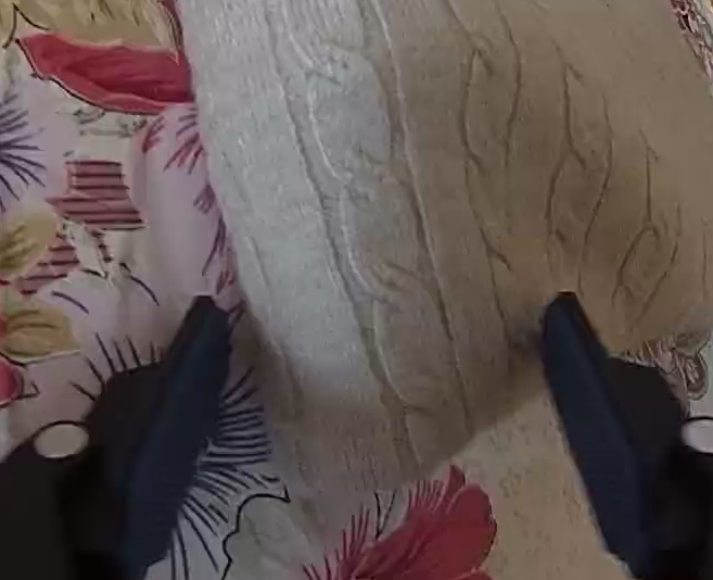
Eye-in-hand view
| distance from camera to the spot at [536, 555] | 0.170 metres |
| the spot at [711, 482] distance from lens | 0.073 metres |
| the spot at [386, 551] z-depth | 0.146 metres |
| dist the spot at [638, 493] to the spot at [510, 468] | 0.099 metres |
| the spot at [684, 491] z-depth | 0.077 metres |
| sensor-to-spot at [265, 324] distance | 0.124 metres |
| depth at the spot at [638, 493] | 0.077 metres |
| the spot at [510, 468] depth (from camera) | 0.173 metres |
